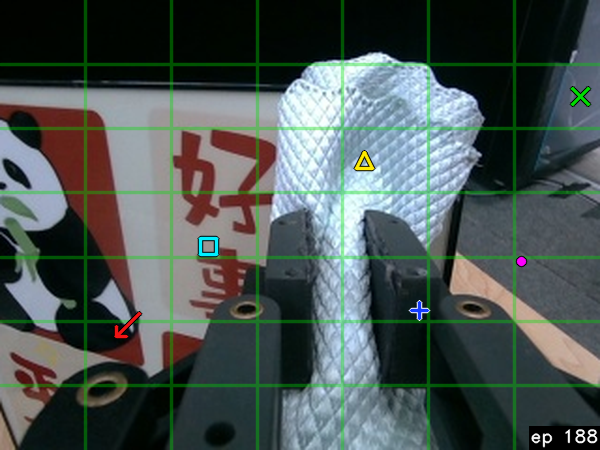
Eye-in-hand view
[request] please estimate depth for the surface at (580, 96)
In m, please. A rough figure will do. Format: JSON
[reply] {"value_m": 1.38}
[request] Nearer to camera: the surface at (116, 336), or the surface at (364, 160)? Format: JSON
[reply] {"value": "surface at (364, 160)"}
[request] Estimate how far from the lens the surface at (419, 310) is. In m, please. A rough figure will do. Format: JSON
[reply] {"value_m": 0.07}
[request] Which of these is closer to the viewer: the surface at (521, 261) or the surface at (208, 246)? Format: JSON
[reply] {"value": "surface at (208, 246)"}
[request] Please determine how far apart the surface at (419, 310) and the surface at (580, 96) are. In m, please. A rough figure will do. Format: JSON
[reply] {"value_m": 1.68}
